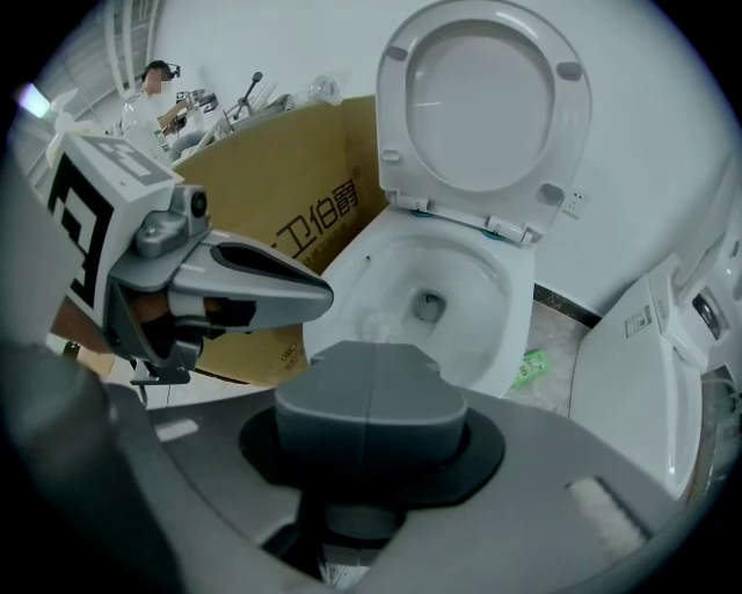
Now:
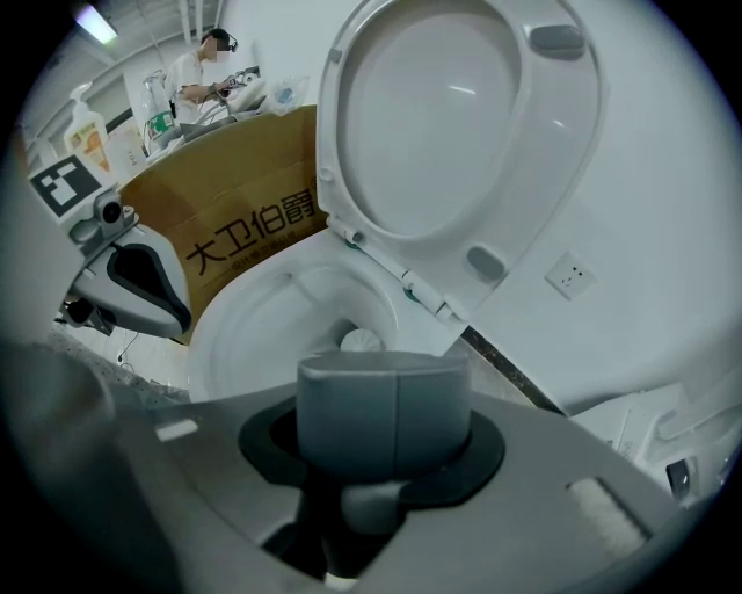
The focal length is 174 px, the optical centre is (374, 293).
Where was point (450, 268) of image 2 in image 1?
[527, 202]
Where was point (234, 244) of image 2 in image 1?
[296, 244]
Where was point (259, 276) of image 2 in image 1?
[348, 263]
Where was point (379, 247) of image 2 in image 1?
[454, 207]
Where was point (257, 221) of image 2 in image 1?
[315, 215]
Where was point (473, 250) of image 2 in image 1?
[544, 185]
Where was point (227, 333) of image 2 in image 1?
[336, 330]
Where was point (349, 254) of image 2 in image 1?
[422, 222]
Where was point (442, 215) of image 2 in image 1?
[516, 169]
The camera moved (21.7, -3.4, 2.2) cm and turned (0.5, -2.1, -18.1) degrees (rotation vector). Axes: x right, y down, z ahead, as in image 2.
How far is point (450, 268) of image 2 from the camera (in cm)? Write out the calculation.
Same point in image 1: (527, 202)
Lens distortion: too large to triangulate
Depth: about 19.1 cm
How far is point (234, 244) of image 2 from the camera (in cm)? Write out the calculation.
Same point in image 1: (296, 244)
Lens distortion: too large to triangulate
Depth: about 34.6 cm
